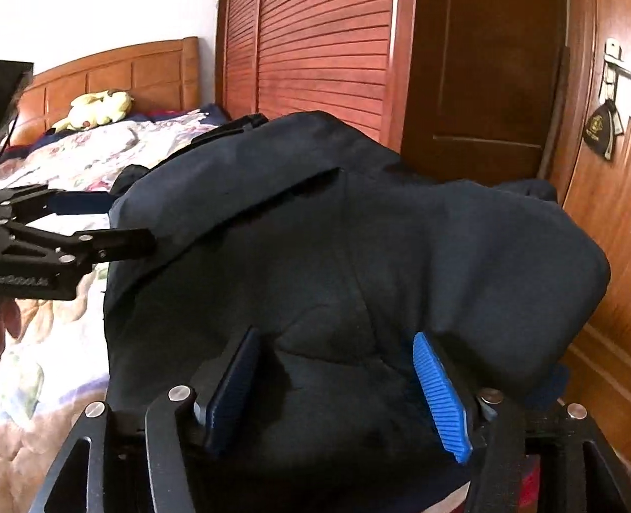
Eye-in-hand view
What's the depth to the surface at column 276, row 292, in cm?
13.0 centimetres
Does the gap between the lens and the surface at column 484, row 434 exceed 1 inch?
yes
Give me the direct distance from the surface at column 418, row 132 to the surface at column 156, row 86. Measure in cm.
169.0 centimetres
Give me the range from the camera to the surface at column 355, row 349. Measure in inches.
4.5 inches
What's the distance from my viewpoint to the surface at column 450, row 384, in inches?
2.9 inches
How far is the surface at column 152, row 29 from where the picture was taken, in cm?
128.6 centimetres
